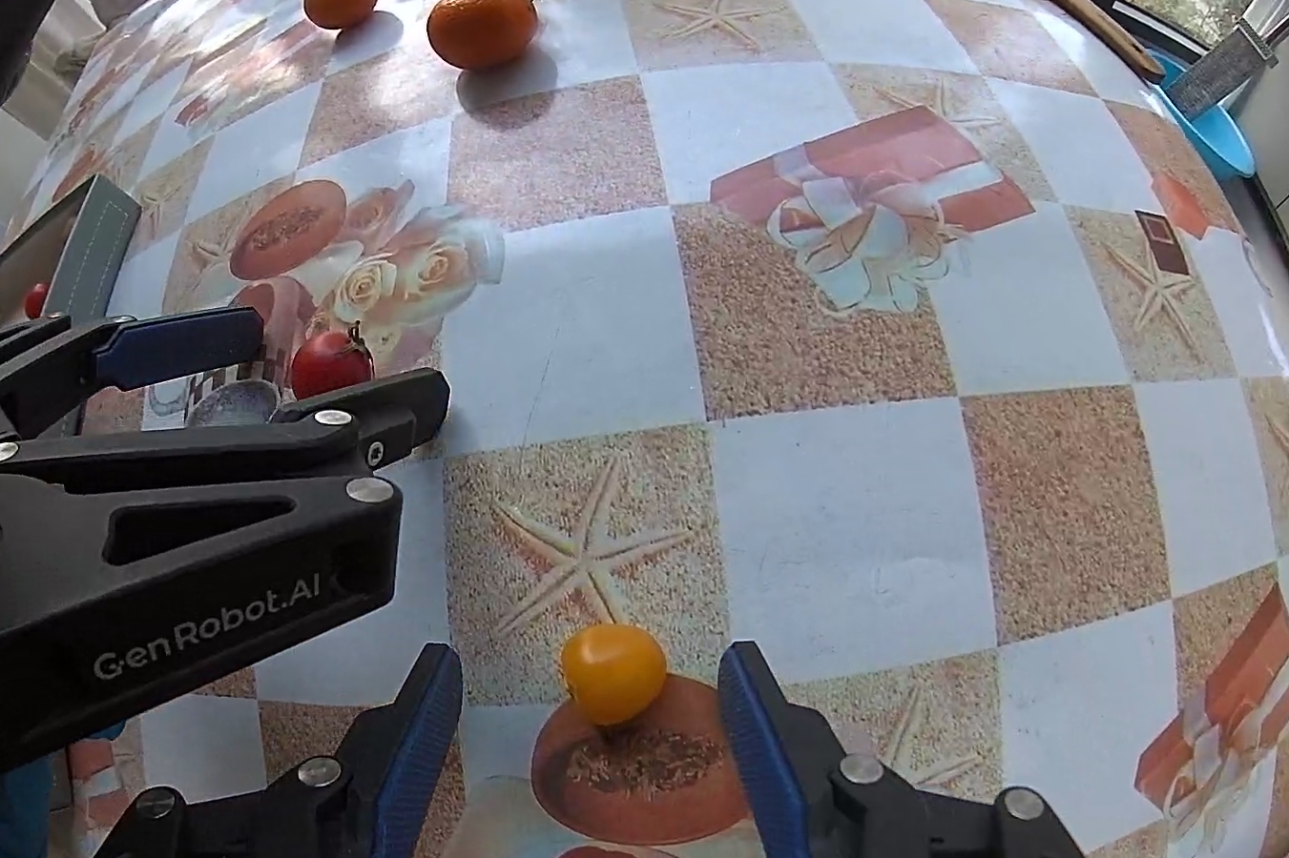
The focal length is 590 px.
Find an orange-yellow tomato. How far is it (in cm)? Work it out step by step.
Position in the image: (614, 665)
Endpoints: (569, 692), (661, 647)
Apparent size = √((661 - 569)² + (692 - 647)²) = 102 px
Real size ≈ 2.1 cm
Distance from the camera = focal length × real size / apparent size = 590 × 2.1 / 102 = 12.1 cm
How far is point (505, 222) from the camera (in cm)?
15.4
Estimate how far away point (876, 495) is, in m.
0.12
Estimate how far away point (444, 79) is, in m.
0.17
